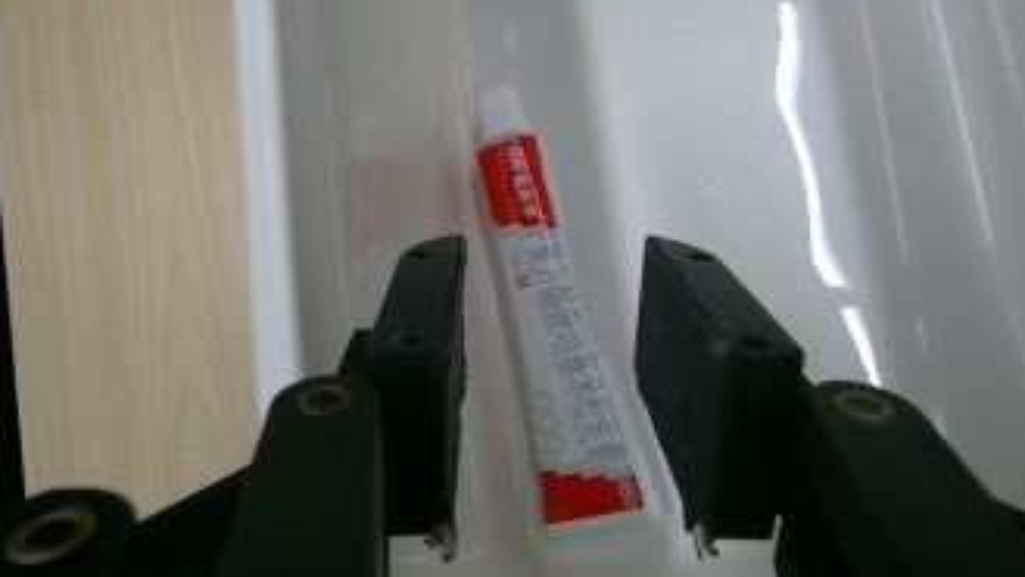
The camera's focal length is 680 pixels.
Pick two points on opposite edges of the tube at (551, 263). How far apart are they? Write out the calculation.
Real span ≈ 13.3 cm
Edges: (520, 102), (603, 525)
Apparent span = √((603 - 520)² + (525 - 102)²) = 431 px
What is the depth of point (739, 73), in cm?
22.2
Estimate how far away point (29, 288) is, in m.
0.253
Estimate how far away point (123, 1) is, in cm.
26.3
